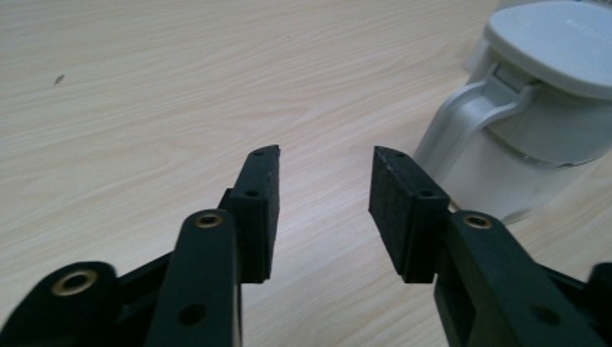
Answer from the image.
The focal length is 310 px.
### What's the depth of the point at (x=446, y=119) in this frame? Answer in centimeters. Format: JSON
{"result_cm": 16.4}

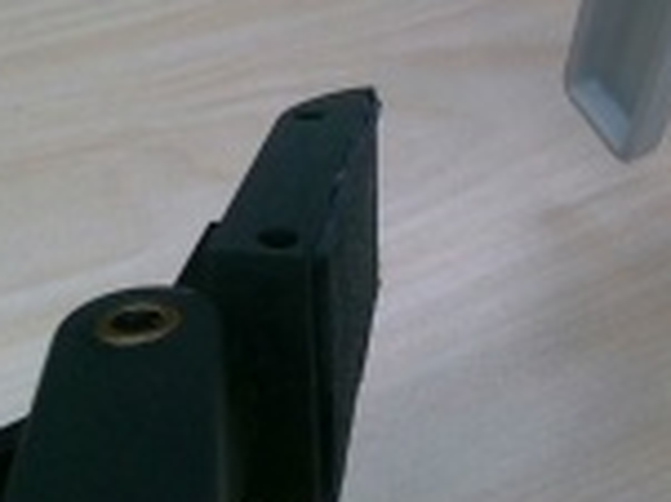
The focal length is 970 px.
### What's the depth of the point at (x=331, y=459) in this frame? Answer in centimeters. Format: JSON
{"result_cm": 8.7}

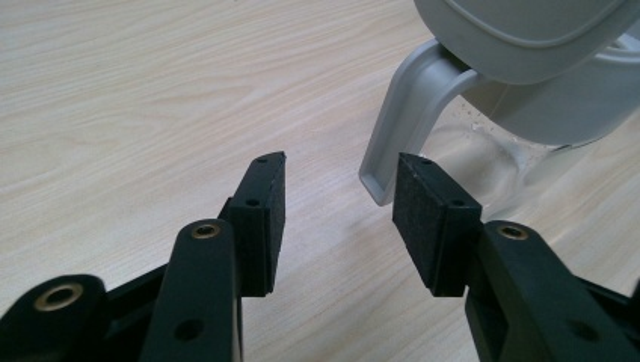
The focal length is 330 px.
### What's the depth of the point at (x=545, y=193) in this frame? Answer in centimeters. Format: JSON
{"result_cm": 19.4}

